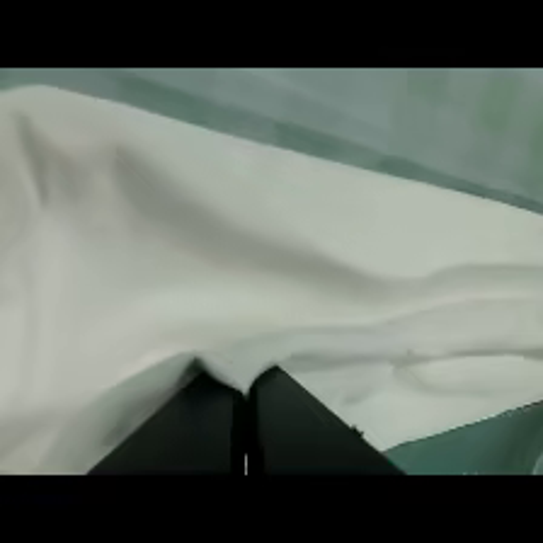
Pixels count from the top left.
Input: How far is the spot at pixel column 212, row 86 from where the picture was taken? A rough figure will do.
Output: Around 9 inches.
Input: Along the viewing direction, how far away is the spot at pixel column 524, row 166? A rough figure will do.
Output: Around 16 inches.
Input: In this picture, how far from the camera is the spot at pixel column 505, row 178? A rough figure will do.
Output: Around 16 inches.
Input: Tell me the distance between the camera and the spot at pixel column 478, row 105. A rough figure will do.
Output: Around 14 inches.
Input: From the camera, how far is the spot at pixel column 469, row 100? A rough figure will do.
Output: Around 14 inches.
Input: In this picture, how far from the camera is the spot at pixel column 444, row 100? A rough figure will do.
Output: Around 13 inches.
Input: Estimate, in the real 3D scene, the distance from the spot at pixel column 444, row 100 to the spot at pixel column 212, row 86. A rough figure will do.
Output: Around 6 inches.
